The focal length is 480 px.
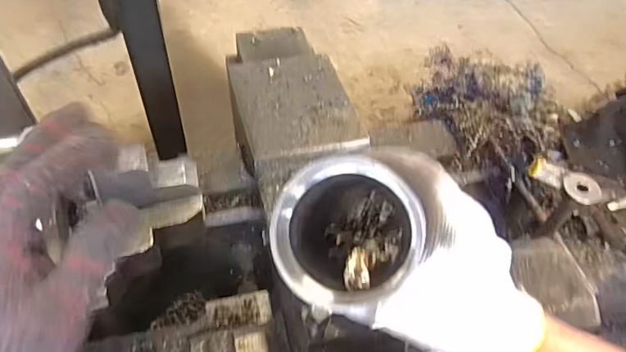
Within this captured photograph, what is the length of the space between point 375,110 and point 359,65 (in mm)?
307

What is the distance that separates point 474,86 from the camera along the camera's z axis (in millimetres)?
846

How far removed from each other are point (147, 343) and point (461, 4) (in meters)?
2.348

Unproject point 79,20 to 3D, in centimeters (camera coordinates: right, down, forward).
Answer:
(-114.2, -76.1, 233.7)

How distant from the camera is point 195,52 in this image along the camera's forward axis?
7.495 feet

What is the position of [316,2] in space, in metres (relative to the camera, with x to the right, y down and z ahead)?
(0.019, -0.911, 2.495)

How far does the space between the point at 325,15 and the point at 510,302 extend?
2.326m

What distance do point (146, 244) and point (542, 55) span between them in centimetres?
205.8

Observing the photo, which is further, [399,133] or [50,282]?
[399,133]

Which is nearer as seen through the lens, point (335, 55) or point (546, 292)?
point (546, 292)

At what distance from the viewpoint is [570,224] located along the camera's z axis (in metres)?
0.733

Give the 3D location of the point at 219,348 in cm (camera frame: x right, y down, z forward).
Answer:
(-11.7, 21.6, 59.7)

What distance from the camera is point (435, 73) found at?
2.944 feet

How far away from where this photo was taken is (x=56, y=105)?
204.0 cm

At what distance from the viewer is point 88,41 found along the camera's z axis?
1.086 meters

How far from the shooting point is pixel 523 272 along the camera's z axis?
570 mm

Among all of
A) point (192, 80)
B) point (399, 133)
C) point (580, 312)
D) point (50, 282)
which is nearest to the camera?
point (50, 282)

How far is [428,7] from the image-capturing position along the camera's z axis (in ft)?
8.095

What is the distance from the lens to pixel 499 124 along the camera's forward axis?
2.677 feet

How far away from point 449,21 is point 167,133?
5.839 ft

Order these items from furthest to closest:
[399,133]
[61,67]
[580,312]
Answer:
[61,67]
[399,133]
[580,312]

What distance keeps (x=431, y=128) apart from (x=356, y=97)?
4.127 ft

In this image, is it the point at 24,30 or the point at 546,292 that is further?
the point at 24,30
